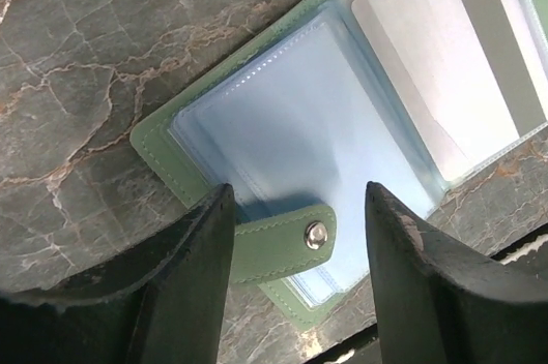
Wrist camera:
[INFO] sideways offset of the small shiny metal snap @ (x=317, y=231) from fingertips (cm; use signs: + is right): 0.7
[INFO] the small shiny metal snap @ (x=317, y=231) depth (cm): 15.8
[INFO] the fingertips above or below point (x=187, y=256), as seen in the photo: above
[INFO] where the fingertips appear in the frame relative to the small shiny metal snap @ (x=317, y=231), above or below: above
